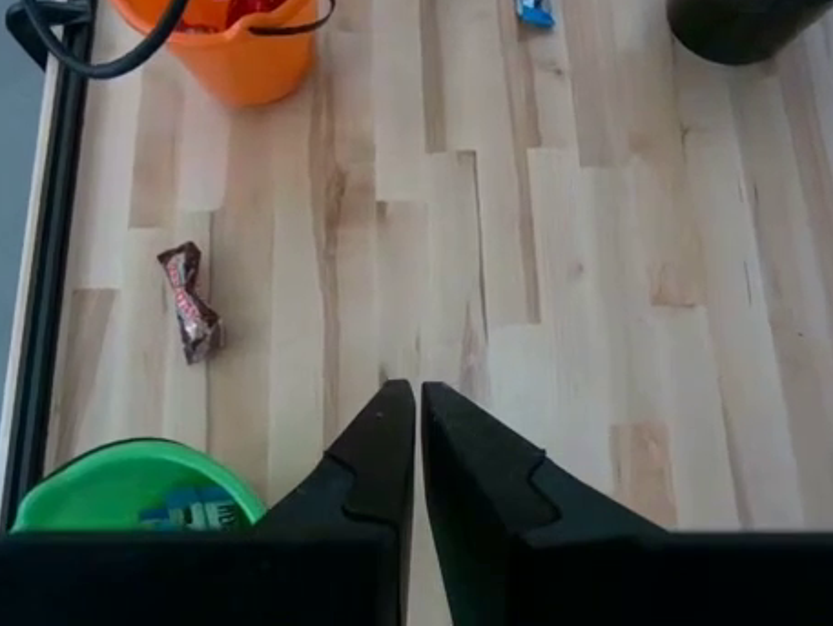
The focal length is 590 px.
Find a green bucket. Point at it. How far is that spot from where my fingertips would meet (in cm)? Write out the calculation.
Where the fingertips would meet: pixel (419, 406), depth: about 11.0 cm
Green bucket: pixel (113, 482), depth: about 36.9 cm
Ahead = object depth - fingertip depth = 36.9 - 11.0 = 25.9 cm
Right of the fingertips: about -16.7 cm
Down from the fingertips: about 9.4 cm
Straight-line distance = sqrt(ahead^2 + right^2 + down^2) = sqrt(25.9^2 + (-16.7)^2 + 9.4^2) = 32.2 cm
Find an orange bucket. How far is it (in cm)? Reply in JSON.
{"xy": [246, 61], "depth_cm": 44.2}
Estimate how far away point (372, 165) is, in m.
0.51
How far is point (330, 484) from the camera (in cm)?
6.7
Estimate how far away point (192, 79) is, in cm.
54.7
